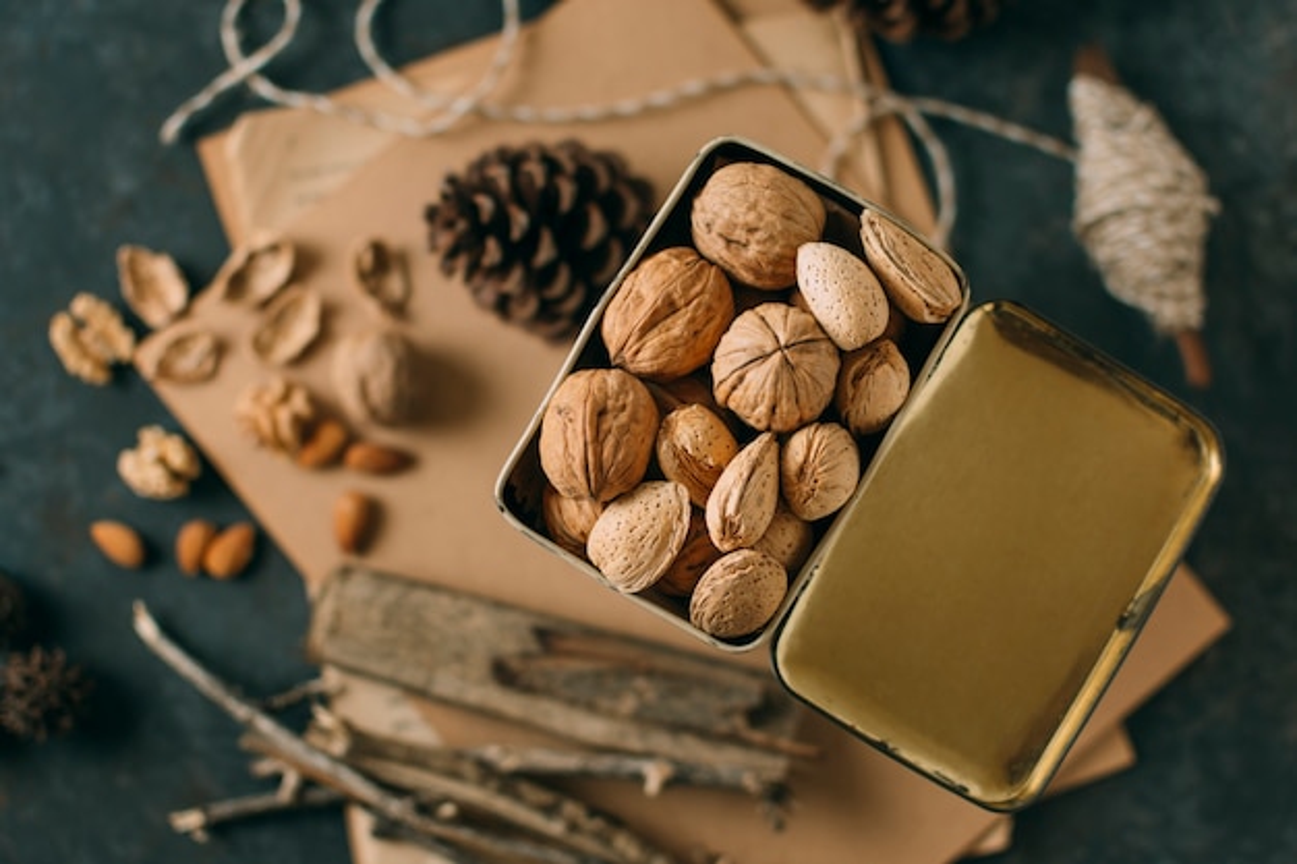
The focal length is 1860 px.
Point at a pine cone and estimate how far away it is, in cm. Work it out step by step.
Position in the image: (539, 231)
Opposite edges: (434, 251), (651, 206)
Apparent size = sqrt((651 - 434)^2 + (251 - 206)^2) = 222 px
Real size: about 8.0 cm
Depth = focal length * real size / apparent size = 1860 * 8.0 / 222 = 67.0 cm
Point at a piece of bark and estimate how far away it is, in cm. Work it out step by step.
Position in the image: (494, 635)
Opposite edges: (315, 606), (796, 751)
Apparent size = sqrt((796 - 315)^2 + (751 - 606)^2) = 502 px
Real size: about 18.6 cm
Depth = focal length * real size / apparent size = 1860 * 18.6 / 502 = 68.9 cm
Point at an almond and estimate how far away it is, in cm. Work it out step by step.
Position in the image: (641, 535)
Opposite edges: (608, 579), (678, 483)
Apparent size = sqrt((678 - 608)^2 + (579 - 483)^2) = 119 px
Real size: about 2.9 cm
Depth = focal length * real size / apparent size = 1860 * 2.9 / 119 = 45.3 cm
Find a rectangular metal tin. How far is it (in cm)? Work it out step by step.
Position in the image: (962, 537)
Opposite edges: (620, 276), (1123, 655)
Apparent size = sqrt((1123 - 620)^2 + (655 - 276)^2) = 630 px
Real size: about 18.3 cm
Depth = focal length * real size / apparent size = 1860 * 18.3 / 630 = 54.0 cm
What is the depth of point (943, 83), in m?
0.733
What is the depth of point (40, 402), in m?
0.746
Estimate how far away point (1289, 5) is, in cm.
73.4
